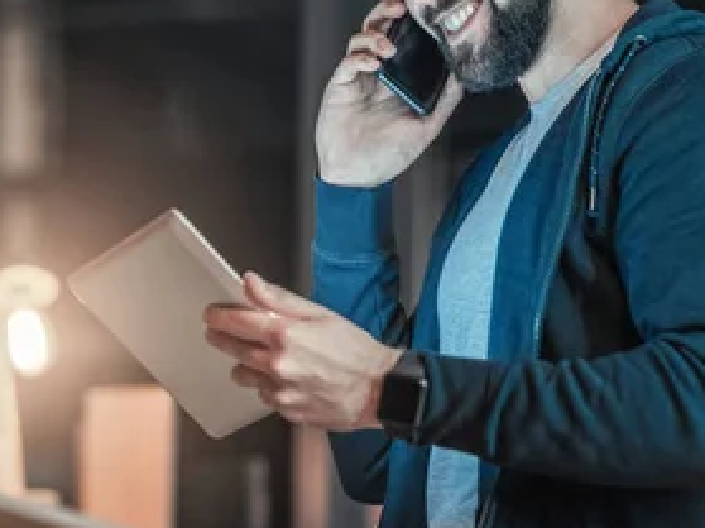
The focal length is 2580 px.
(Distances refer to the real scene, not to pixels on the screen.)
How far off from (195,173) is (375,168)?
13.8 ft

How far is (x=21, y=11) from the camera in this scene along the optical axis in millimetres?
5392

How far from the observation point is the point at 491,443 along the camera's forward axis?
1.61 metres

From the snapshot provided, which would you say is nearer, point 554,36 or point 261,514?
point 554,36

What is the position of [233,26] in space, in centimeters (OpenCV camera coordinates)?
(-27, -53, 579)

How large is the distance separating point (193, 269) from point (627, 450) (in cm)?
34

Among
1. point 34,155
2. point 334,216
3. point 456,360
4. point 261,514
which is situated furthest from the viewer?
point 34,155

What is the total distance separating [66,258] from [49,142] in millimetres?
444

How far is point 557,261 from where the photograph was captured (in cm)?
173

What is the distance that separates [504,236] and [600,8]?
0.22 m

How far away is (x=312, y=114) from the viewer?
4.21 m

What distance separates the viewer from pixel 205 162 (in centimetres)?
617

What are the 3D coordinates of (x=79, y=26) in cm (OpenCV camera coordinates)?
(-60, -53, 573)

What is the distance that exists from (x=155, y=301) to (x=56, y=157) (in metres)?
4.01

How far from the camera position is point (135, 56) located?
19.3ft

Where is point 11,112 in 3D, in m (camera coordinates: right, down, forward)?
(-0.75, -0.33, 5.69)

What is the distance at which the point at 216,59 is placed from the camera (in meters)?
5.95

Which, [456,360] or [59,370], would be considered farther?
[59,370]

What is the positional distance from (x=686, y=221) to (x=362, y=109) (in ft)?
1.27

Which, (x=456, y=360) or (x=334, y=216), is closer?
(x=456, y=360)

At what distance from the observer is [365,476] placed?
1.95m

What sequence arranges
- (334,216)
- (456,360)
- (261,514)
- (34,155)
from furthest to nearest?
(34,155) → (261,514) → (334,216) → (456,360)

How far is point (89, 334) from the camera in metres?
5.20
